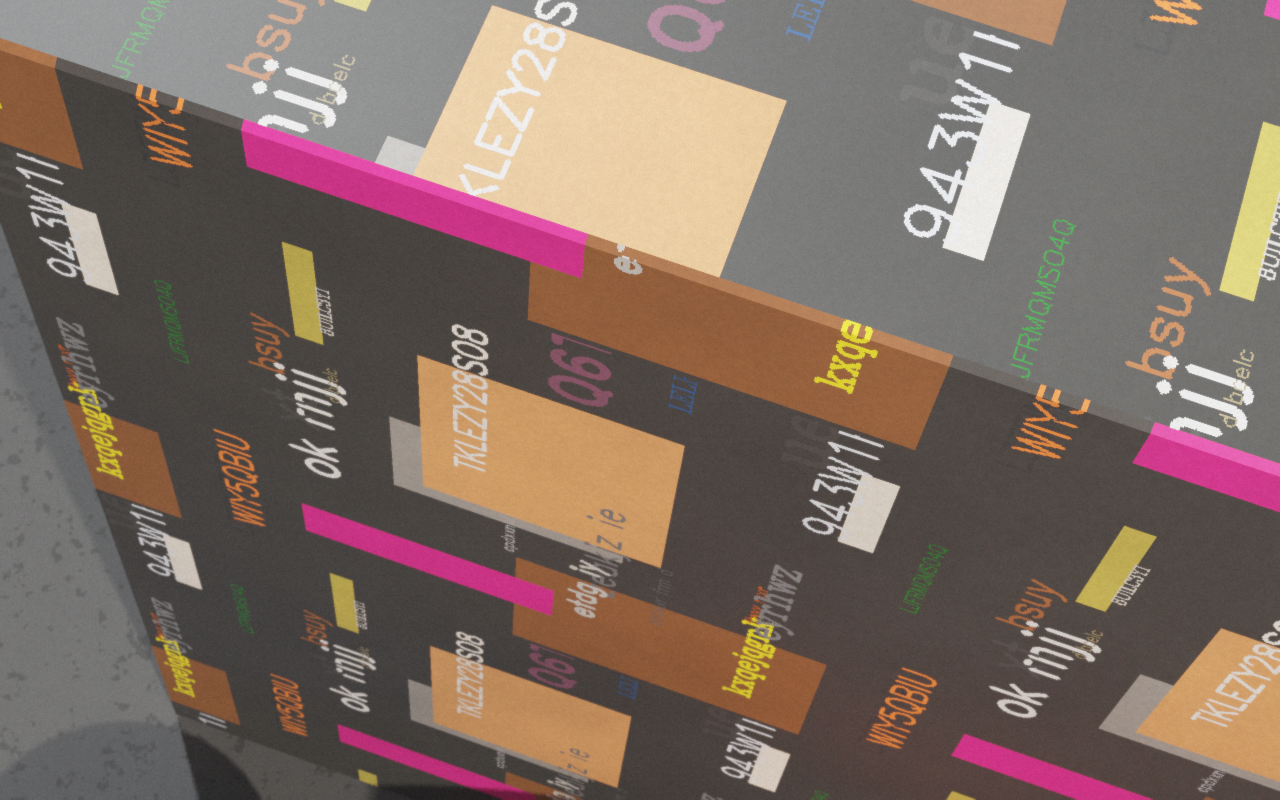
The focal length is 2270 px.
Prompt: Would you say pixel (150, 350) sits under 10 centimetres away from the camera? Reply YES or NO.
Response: NO

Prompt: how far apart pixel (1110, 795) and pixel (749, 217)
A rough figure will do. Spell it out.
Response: eleven centimetres

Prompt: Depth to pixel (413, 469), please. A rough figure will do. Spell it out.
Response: twenty-seven centimetres

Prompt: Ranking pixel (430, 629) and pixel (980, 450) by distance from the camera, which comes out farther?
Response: pixel (430, 629)

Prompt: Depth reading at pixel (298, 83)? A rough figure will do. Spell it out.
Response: twenty-one centimetres

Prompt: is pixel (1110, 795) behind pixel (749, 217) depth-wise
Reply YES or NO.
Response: YES

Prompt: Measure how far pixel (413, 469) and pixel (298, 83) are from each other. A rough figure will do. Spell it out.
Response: seven centimetres

